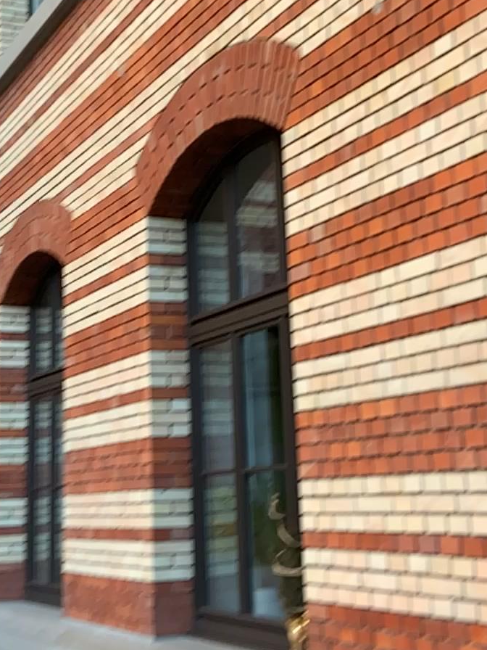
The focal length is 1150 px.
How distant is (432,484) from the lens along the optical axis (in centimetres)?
406

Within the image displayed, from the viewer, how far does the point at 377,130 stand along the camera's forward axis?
4.46 meters

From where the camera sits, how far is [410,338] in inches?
166

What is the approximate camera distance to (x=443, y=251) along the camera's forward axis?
4.06 m

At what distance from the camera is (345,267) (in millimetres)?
4627

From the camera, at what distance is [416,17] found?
4.31m
